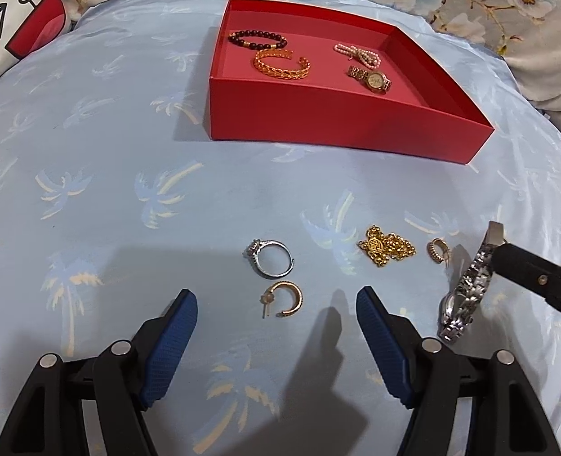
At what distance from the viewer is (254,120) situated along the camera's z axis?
17.1 cm

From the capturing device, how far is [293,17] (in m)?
0.290

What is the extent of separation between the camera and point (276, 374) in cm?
11.4

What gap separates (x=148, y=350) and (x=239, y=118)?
14.5 centimetres

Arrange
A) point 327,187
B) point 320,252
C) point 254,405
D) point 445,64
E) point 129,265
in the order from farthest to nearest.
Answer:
point 445,64, point 327,187, point 320,252, point 129,265, point 254,405

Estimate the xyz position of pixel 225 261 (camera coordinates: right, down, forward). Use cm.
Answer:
(-2.8, 1.7, 13.9)

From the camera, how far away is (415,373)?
6.6 centimetres

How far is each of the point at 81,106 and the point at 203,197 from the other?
16.7 cm

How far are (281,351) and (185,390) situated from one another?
0.048m

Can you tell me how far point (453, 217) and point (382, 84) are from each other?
0.522ft

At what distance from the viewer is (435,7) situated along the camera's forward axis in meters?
0.385

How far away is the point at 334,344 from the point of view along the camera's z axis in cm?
12.6

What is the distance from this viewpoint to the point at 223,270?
0.449 feet

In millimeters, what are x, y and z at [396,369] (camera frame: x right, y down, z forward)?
(36, 44, 72)

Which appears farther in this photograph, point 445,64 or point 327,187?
point 445,64

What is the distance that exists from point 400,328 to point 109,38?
44.2 centimetres

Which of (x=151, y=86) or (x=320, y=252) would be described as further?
(x=151, y=86)

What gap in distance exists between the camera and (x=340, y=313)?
0.135 m

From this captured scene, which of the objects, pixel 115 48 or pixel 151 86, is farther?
pixel 115 48

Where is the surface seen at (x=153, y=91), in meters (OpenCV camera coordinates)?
(-0.113, -0.121, 0.206)

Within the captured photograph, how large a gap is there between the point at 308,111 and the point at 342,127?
0.030m

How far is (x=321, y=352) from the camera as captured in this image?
0.122 metres

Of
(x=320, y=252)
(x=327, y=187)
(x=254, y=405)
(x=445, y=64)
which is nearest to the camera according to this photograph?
(x=254, y=405)
